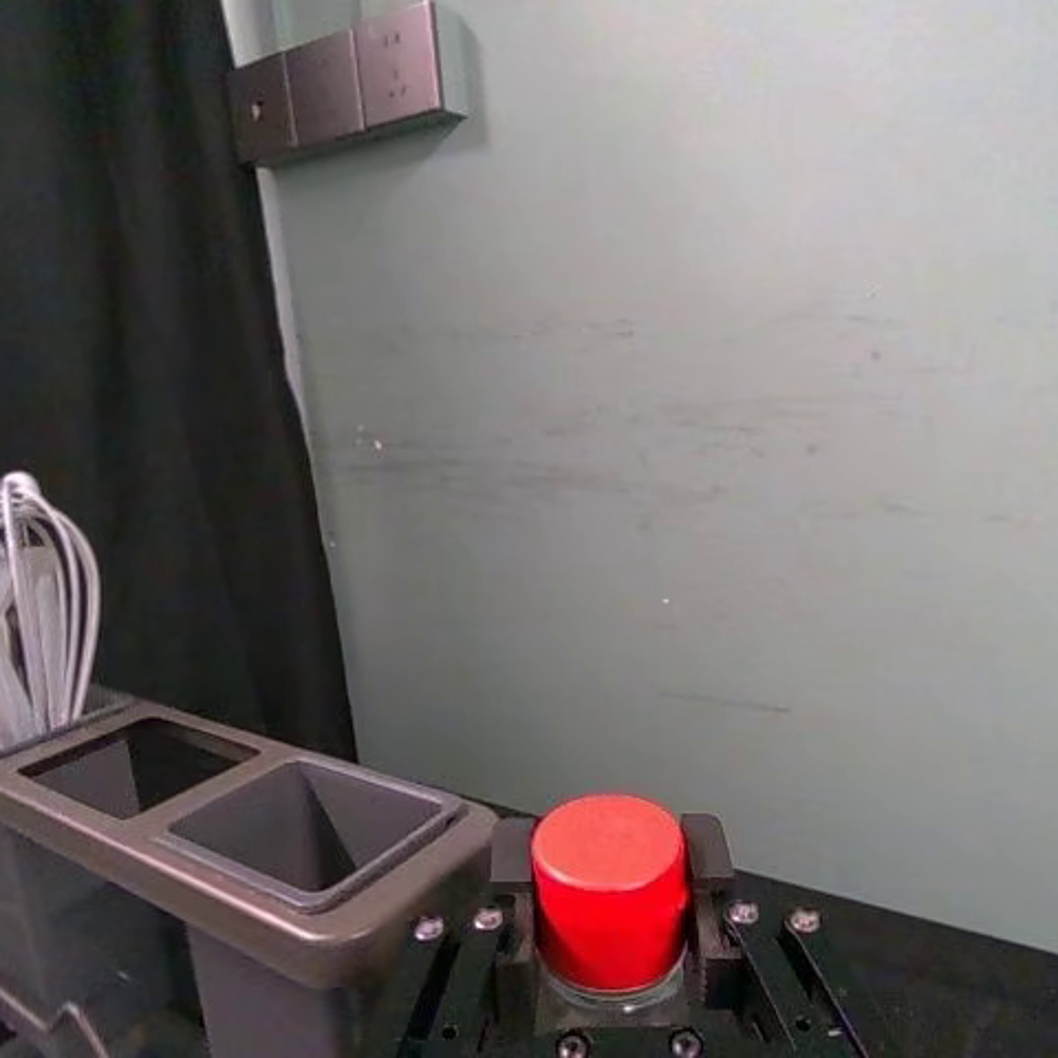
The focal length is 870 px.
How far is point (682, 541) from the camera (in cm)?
73.9
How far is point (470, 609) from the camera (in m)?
0.88
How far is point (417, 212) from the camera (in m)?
0.80
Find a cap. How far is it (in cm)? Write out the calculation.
Pixel: (609, 889)
Endpoints: (611, 794), (611, 992)
Apparent size = 992 − 794 = 198 px
True size ≈ 3.1 cm
Depth = focal length × true size ÷ apparent size = 870 × 3.1 ÷ 198 = 13.6 cm
